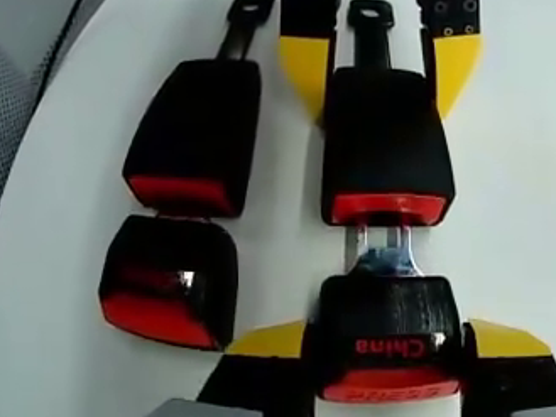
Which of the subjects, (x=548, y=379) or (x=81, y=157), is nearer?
(x=548, y=379)

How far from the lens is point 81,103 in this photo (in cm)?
19.8

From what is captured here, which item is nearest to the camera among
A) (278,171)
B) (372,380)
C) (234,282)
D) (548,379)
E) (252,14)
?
(548,379)

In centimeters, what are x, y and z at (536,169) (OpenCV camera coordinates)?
(13.5, -1.9, 15.2)

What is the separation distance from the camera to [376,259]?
0.134 m

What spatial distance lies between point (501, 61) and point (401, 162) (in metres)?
0.129

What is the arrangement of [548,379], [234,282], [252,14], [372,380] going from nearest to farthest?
[548,379] → [372,380] → [234,282] → [252,14]

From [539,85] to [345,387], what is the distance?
0.683 feet

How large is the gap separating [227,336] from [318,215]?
0.065 m

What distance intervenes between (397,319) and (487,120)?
0.413 feet

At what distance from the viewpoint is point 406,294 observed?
4.58 inches

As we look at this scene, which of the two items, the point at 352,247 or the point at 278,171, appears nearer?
the point at 352,247

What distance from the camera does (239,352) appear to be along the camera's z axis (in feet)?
0.308

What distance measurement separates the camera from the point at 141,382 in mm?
133

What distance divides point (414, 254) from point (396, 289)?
0.032 m

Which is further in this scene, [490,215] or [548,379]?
[490,215]

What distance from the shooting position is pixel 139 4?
233 millimetres

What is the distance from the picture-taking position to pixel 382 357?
10.4 cm

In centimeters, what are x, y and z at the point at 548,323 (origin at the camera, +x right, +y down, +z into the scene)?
(11.7, 5.7, 12.1)

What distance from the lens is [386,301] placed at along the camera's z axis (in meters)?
0.116

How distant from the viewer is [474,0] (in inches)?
4.39

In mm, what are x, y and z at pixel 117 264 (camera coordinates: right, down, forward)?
(-60, 21, 121)

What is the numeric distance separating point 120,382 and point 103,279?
0.050 metres
